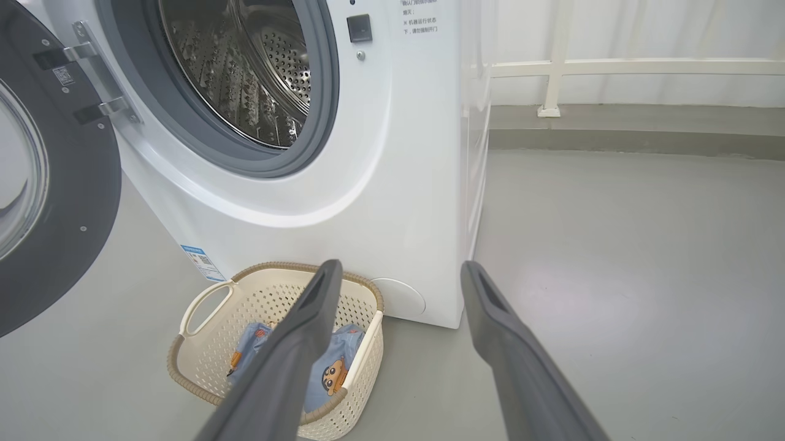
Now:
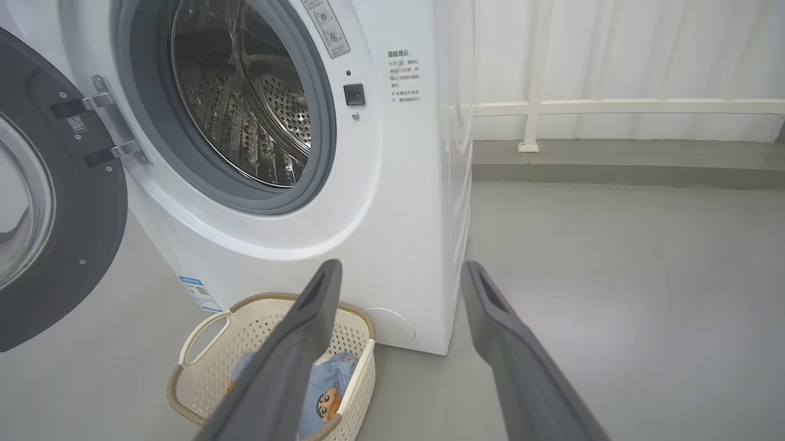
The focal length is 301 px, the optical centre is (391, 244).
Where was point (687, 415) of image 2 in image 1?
[715, 396]
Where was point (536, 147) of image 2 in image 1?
[557, 111]
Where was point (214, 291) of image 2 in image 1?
[217, 261]
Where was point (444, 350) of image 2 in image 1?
[455, 324]
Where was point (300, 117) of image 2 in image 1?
[304, 76]
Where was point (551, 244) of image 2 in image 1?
[571, 215]
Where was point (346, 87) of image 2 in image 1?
[349, 19]
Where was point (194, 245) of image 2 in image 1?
[193, 211]
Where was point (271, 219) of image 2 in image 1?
[271, 182]
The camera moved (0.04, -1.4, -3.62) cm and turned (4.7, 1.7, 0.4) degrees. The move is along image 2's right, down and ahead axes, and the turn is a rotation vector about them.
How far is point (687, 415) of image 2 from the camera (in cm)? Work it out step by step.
Same point in image 1: (715, 396)
Lens distortion: too large to triangulate
Depth: about 43.3 cm
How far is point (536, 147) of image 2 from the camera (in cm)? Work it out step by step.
Same point in image 1: (557, 111)
Lens distortion: small
With the camera's turn undone = (557, 111) rotated by (-4.7, -1.7, -0.4) degrees = (540, 140)
Shift in y = 140 - 147 = -7 px, too small to triangulate
Depth: about 112.8 cm
